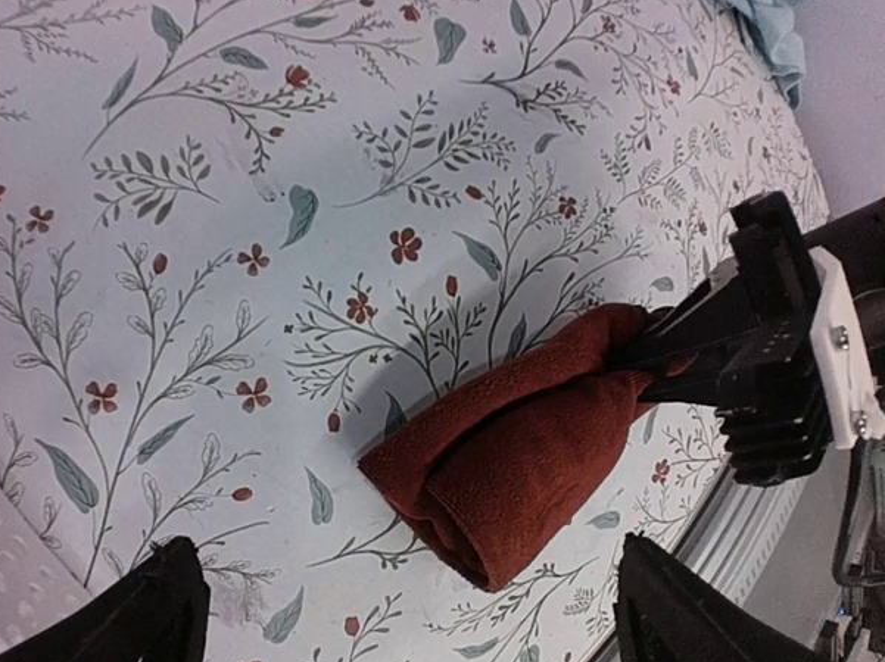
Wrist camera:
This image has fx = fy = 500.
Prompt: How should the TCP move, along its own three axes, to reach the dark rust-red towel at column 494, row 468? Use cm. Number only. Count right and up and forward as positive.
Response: (3.2, -4.5, 8.0)

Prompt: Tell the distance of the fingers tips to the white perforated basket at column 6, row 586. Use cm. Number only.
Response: 18.6

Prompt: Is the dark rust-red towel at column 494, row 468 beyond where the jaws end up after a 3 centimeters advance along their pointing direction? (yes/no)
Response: yes

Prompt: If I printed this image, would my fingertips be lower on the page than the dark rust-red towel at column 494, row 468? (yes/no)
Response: yes

